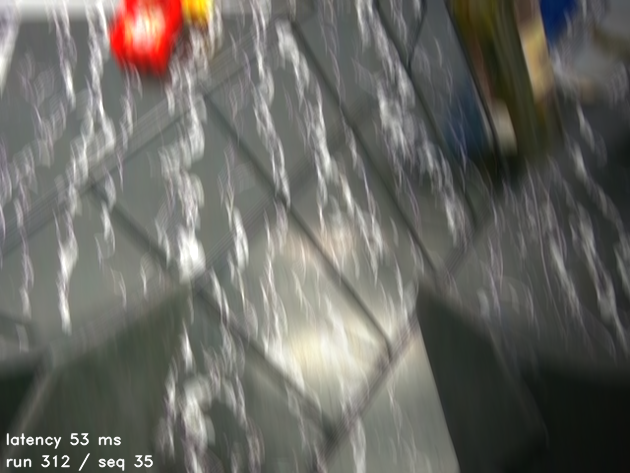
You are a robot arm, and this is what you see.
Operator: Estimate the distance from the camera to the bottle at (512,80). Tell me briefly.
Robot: Looks like 37.8 centimetres.
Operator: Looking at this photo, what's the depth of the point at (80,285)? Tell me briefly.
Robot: Looks like 38.2 centimetres.
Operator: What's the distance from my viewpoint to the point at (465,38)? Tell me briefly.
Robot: The depth is 37.5 centimetres.
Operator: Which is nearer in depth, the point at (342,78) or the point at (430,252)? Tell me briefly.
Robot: It looks like the point at (430,252) is nearer.
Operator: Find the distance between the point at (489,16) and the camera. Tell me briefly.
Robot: It's 35.0 centimetres away.
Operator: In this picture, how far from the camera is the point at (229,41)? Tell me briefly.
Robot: The point at (229,41) sits about 54.6 centimetres away.
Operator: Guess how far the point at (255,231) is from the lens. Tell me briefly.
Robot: That's 41.8 centimetres.
